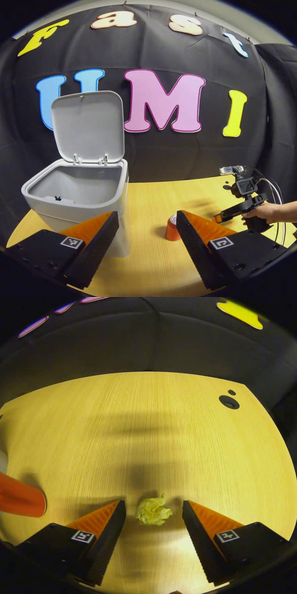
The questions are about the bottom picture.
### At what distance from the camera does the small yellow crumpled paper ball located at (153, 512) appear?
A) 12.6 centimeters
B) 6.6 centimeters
A) 12.6 centimeters

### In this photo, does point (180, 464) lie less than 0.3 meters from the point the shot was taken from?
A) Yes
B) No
A) Yes

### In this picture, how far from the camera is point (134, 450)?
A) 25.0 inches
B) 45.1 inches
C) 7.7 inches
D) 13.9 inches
C) 7.7 inches

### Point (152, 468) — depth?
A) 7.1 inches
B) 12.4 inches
A) 7.1 inches

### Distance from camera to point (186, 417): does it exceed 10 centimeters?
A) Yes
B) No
A) Yes

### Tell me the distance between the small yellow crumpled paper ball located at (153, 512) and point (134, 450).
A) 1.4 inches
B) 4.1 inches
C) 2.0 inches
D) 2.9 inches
B) 4.1 inches

